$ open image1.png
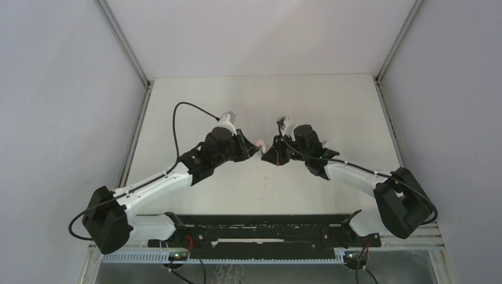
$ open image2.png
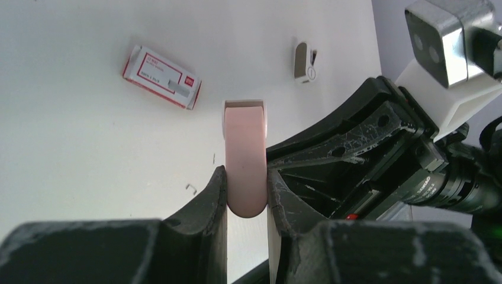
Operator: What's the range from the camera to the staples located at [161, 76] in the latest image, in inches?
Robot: 10.6 inches
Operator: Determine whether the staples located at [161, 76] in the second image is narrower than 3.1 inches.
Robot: yes
